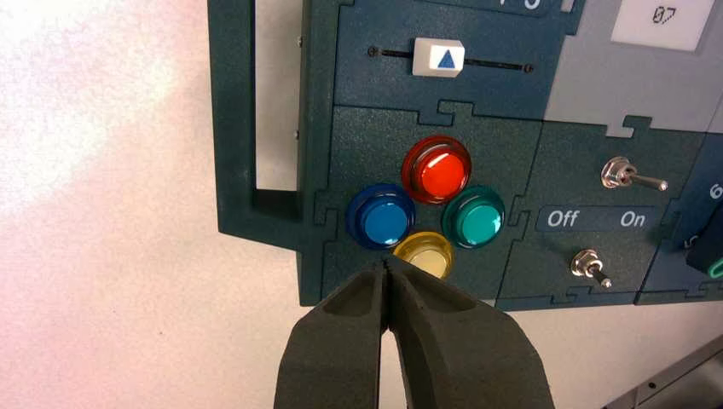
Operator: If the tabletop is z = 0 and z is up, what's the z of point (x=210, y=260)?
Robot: Its height is 0.0 centimetres.
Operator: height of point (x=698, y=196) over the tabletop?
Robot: It's 8.6 centimetres up.
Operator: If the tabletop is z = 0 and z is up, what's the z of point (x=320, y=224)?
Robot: It's 8.7 centimetres up.
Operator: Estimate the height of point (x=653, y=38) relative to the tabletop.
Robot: Its height is 8.5 centimetres.
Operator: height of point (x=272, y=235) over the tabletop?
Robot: Its height is 8.6 centimetres.
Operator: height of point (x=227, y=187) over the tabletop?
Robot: Its height is 8.7 centimetres.
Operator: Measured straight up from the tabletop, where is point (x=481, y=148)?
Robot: It's 8.6 centimetres up.
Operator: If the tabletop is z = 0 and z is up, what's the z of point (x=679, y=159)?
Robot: It's 8.6 centimetres up.
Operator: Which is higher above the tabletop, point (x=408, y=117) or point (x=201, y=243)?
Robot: It's point (x=408, y=117).
